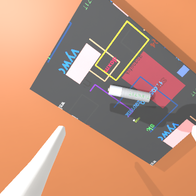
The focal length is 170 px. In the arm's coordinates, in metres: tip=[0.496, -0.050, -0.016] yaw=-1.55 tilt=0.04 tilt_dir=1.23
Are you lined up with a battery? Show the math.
Battery: at (129, 93)
Going straight down, the gripper lands at: (128, 102)
Gap right in the image ≈ 0.001 m
Gap up in the image ≈ 0.016 m
Image right, in the arm's axes = (cos(yaw), sin(yaw)) = (cos(-1.55), sin(-1.55)) = (0.021, -1.000)
Image up, in the arm's axes = (-sin(yaw), cos(yaw)) = (1.000, 0.021)
Move = gap right · image right + gap up · image up = 0.001 · (0.021, -1.000) + 0.016 · (1.000, 0.021) = (0.016, -0.001) m
Goal = tip + move = (0.496, -0.050) + (0.016, -0.001) = (0.512, -0.051) m
Length of the move = √(0.016² + (-0.001)²) = 0.016 m
Lined up (within 0.02 m)? 0.016 < 0.02, so yes
